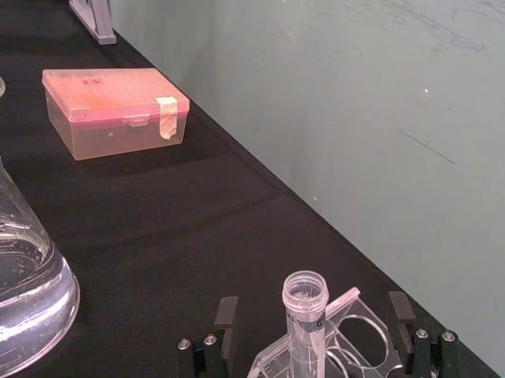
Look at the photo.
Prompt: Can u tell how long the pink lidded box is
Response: 13.7cm

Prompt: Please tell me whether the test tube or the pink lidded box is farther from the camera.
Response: The pink lidded box

